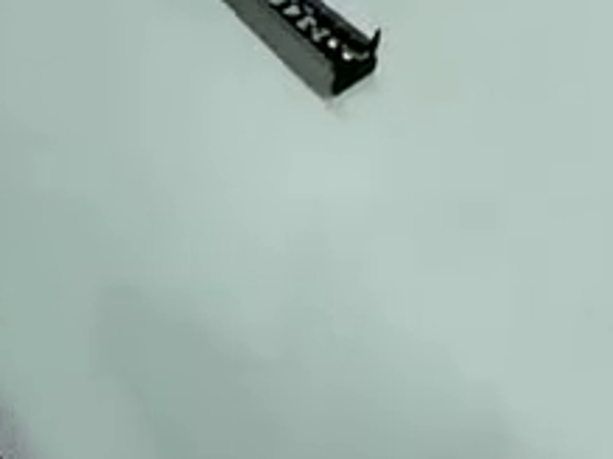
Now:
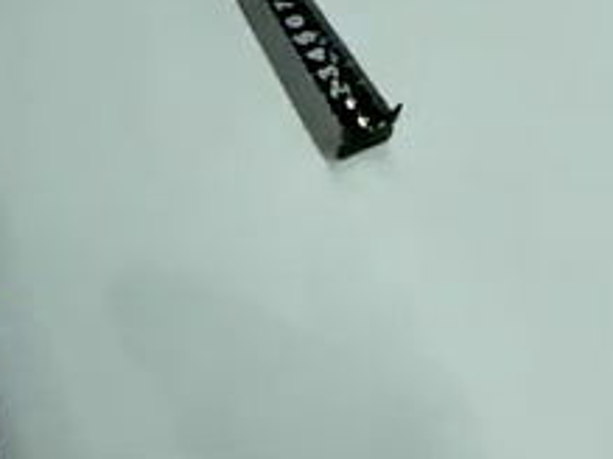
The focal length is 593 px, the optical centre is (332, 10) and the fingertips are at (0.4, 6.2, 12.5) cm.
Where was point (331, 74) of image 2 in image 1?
[309, 23]
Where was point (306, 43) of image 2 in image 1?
[281, 3]
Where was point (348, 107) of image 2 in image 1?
[331, 47]
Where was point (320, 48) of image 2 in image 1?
[294, 5]
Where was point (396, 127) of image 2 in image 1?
[378, 54]
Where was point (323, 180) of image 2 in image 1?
[318, 116]
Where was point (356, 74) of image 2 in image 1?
[332, 18]
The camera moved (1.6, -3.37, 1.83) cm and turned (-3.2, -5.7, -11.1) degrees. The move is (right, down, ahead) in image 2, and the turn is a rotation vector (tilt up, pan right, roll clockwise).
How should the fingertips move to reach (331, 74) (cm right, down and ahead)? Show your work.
Match in image 1: (309, 23)
Lens distortion: small
Corrected for the turn = (309, 23) rotated by (3.2, 5.7, 11.1) degrees = (369, -9)
Parallax in y = -9 - 74 = -83 px
Pixels from centre = -9 - 10 = -19 px
Depth = (focal length * move down - pixels from centre * move ahead) / parallax = (593 * (-3.37) - (-19) * 1.83) / (-83) = (-1998.41 - (-34.77)) / (-83) = -1963.64 / (-83) = 23.7 cm
Right of the camera = (x - centre x) * depth / focal length = (331 - 332) * 23.7 / 593 = 0.0 cm
Down from the camera = (y - centre y) * depth / focal length = (74 - 10) * 23.7 / 593 = 2.6 cm
From the fingertips = (right, down, depth) - fingertips = (0.0, 2.6, 23.7) - (0.4, 6.2, 12.5) = (-0.4, -3.6, 11.2) cm
Between the fingers? no
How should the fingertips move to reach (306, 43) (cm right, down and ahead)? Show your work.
Match in image 1: (281, 3)
Lens distortion: small
Corrected for the turn = (281, 3) rotated by (3.2, 5.7, 11.1) degrees = (345, -34)
Parallax in y = -34 - 43 = -77 px
Pixels from centre = -34 - 10 = -44 px
Depth = (focal length * move down - pixels from centre * move ahead) / parallax = (593 * (-3.37) - (-44) * 1.83) / (-77) = (-1998.41 - (-80.52)) / (-77) = -1917.89 / (-77) = 24.9 cm
Right of the camera = (x - centre x) * depth / focal length = (306 - 332) * 24.9 / 593 = -1.1 cm
Down from the camera = (y - centre y) * depth / focal length = (43 - 10) * 24.9 / 593 = 1.4 cm
From the fingertips = (right, down, depth) - fingertips = (-1.1, 1.4, 24.9) - (0.4, 6.2, 12.5) = (-1.5, -4.8, 12.4) cm
Between the fingers? no
